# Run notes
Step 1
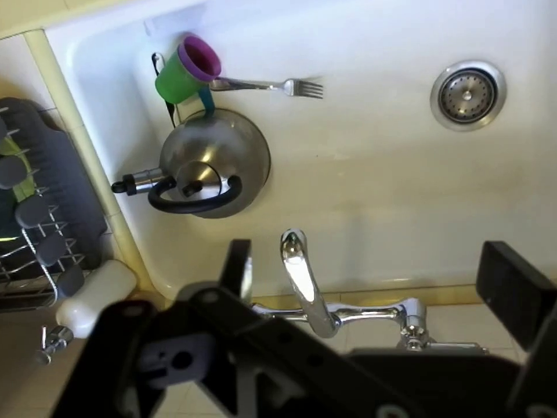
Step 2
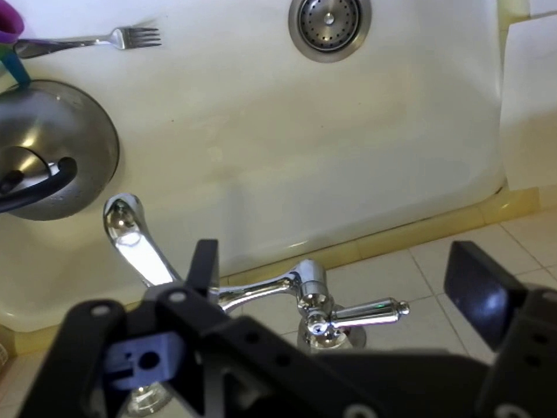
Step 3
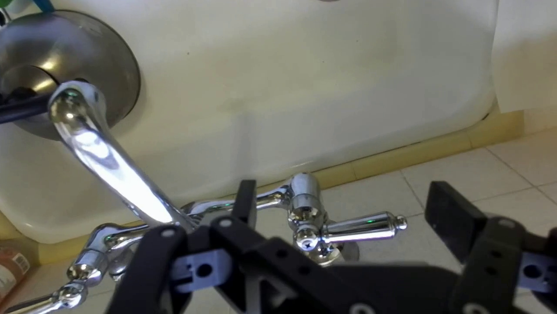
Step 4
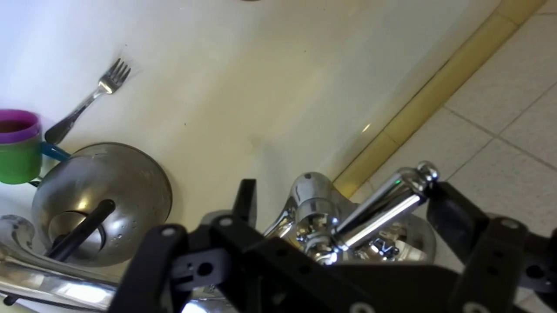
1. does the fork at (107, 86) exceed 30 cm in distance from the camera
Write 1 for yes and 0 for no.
1
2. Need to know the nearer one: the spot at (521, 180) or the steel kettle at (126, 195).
The spot at (521, 180) is nearer.
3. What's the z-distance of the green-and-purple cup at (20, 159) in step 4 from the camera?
Somewhere near 49.5 cm.
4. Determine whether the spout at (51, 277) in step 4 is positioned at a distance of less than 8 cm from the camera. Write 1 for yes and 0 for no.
0
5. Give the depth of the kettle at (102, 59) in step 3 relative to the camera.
I'd say 46.8 cm.
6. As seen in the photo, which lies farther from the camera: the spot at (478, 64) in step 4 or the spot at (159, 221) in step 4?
Probably the spot at (159, 221) in step 4.
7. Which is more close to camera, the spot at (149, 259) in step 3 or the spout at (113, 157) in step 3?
It's the spot at (149, 259) in step 3.
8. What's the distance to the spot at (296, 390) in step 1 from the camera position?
Maybe 7.9 cm.
